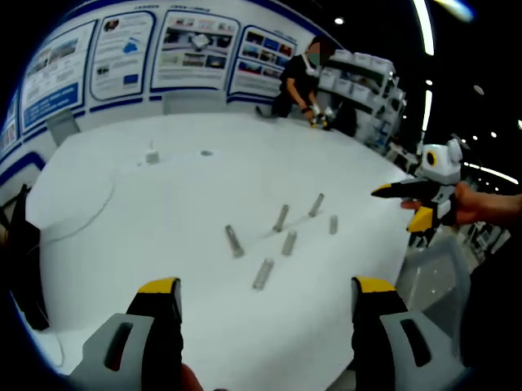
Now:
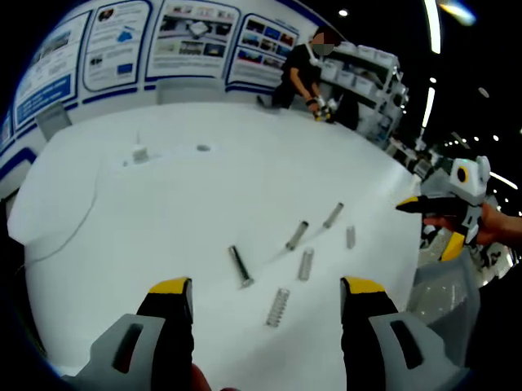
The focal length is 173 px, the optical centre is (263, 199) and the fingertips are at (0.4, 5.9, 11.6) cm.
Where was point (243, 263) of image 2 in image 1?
[236, 239]
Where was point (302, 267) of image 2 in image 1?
[285, 245]
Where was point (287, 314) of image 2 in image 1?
[271, 281]
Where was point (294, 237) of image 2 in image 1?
[280, 221]
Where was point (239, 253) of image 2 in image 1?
[234, 231]
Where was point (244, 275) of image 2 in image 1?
[236, 248]
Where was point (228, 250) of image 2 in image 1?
[224, 228]
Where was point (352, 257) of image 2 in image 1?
[335, 241]
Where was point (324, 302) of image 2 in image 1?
[305, 274]
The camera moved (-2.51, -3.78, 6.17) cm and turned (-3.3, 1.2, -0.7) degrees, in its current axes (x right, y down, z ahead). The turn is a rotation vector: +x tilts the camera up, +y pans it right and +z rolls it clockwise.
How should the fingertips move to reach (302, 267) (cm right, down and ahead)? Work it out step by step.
Match in image 1: (285, 245)
Lens distortion: too large to triangulate
Depth by eye ≈ 23.8 cm
Right of the camera ≈ 5.7 cm
Down from the camera ≈ 10.1 cm
From the fingertips = (right, down, depth) - fingertips = (5.7, 10.1, 23.8) - (0.4, 5.9, 11.6) = (5.3, 4.2, 12.2) cm
If I closed now, would that point be between the fingertips? no
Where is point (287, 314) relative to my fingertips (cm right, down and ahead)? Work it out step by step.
Match in image 1: (271, 281)
Lens distortion: too large to triangulate
Depth by eye ≈ 18.3 cm
Right of the camera ≈ 3.0 cm
Down from the camera ≈ 14.6 cm
From the fingertips = (right, down, depth) - fingertips = (3.0, 14.6, 18.3) - (0.4, 5.9, 11.6) = (2.6, 8.7, 6.7) cm
If I closed now, would that point be between the fingertips? no
